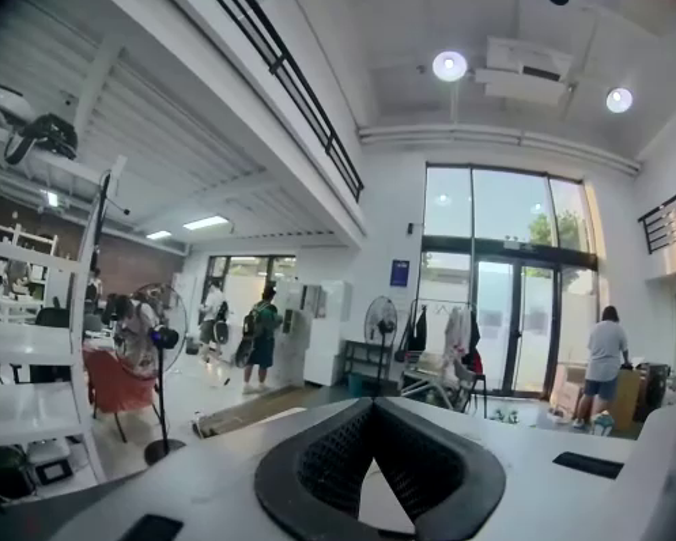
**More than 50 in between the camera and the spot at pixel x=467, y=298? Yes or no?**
Yes

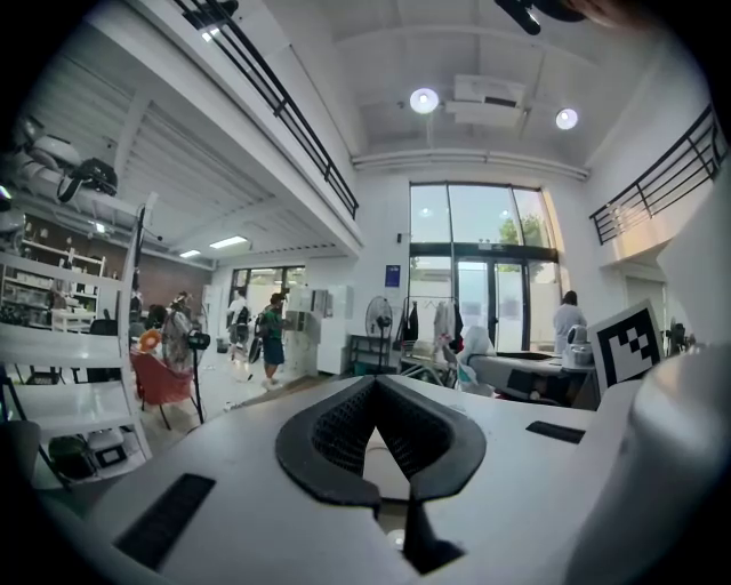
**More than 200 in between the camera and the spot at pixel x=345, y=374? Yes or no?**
No

